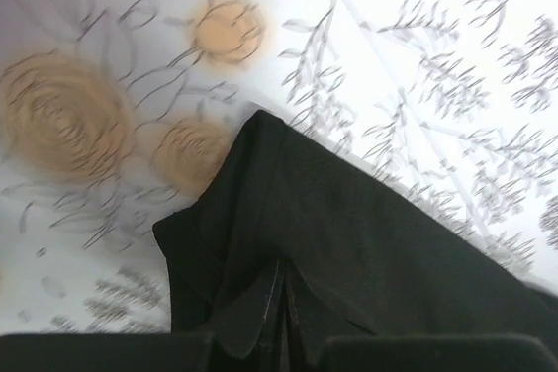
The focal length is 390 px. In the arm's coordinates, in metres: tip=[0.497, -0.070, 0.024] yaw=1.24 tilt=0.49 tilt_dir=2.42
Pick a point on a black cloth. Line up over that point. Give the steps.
Black cloth: at (373, 257)
Going straight down, the gripper lands at: (279, 264)
Error right in the image ~ 0.037 m
Error up in the image ~ 0.001 m
Image right, in the arm's axes = (cos(yaw), sin(yaw)) = (cos(1.24), sin(1.24)) = (0.325, 0.946)
Image up, in the arm's axes = (-sin(yaw), cos(yaw)) = (-0.946, 0.325)
Move = error right * image right + error up * image up = 0.037 * (0.325, 0.946) + 0.001 * (-0.946, 0.325) = (0.011, 0.035) m
Goal = tip + move = (0.497, -0.070) + (0.011, 0.035) = (0.508, -0.035) m
Distance to move = sqrt(0.011**2 + 0.035**2) = 0.037 m
Lined up before moving (within 0.02 m)? 0.037 >= 0.02, so no
